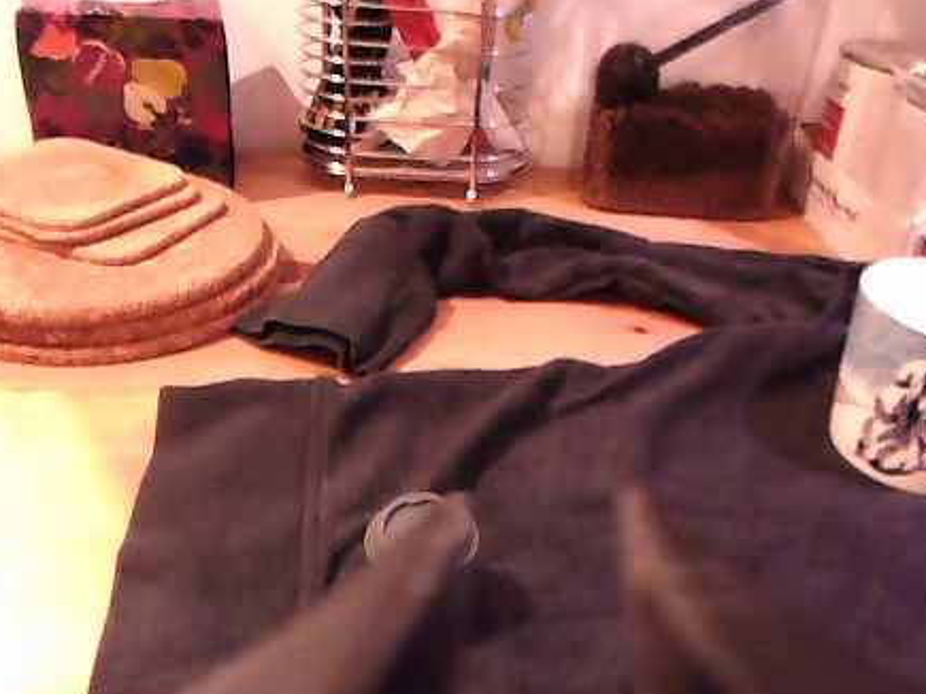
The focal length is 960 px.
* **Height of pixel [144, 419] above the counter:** 0 mm.
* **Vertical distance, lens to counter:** 263 mm.
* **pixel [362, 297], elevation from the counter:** 28 mm.
